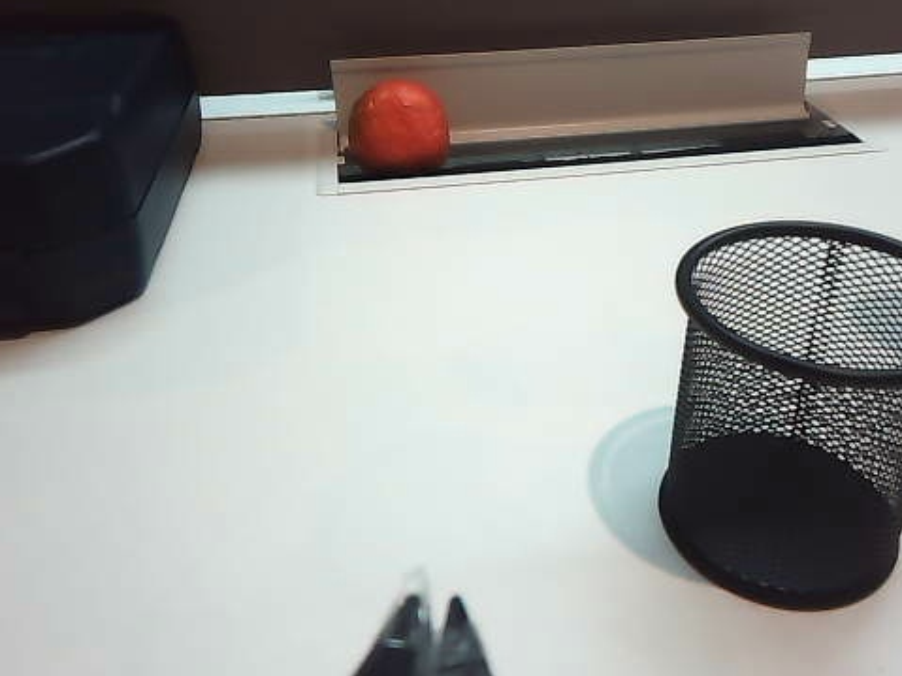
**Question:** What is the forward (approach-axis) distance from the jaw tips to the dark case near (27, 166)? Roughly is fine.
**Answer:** 29 centimeters

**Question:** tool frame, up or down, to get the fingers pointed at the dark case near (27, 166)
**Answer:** down

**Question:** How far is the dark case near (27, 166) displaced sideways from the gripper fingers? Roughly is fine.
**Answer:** left 21 centimeters

